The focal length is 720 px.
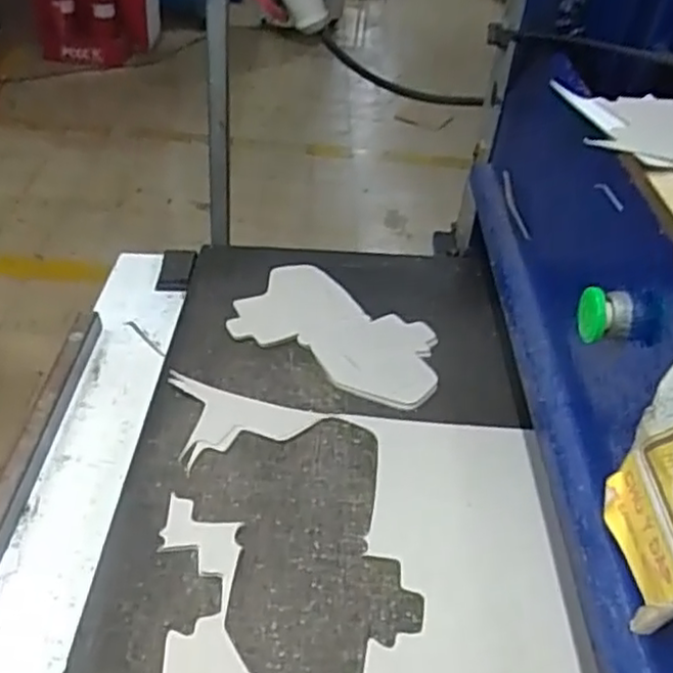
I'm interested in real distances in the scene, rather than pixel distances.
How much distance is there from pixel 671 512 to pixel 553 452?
15.7cm

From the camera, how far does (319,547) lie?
0.639 m

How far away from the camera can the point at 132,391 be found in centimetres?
82.5

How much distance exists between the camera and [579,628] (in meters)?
0.476

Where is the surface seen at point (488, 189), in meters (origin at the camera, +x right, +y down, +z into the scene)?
(0.203, -0.196, 0.960)

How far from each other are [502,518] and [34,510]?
0.448m

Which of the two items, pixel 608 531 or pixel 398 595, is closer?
pixel 608 531

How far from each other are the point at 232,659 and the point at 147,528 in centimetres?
14.6

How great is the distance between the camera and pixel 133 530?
0.642 m

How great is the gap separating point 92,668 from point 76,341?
16.72 inches

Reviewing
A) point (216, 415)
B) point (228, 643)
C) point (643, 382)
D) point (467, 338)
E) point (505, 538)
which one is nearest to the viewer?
point (643, 382)

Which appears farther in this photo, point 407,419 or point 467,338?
point 467,338

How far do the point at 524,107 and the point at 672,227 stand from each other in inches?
16.19

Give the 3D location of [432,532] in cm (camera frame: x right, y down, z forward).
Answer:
(8.7, 17.9, 65.5)

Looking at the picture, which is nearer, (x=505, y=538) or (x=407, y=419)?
(x=505, y=538)

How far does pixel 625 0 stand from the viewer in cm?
80.1

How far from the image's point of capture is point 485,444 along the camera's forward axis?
743 mm

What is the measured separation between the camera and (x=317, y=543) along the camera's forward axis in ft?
2.105

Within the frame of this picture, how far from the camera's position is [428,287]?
3.179 feet

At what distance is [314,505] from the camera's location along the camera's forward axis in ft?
2.208

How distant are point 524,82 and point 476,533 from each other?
0.495 metres

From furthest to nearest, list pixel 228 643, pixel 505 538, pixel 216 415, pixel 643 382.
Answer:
pixel 216 415, pixel 505 538, pixel 228 643, pixel 643 382

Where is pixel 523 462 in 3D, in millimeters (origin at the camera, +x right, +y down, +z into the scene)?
(189, 128, 727)
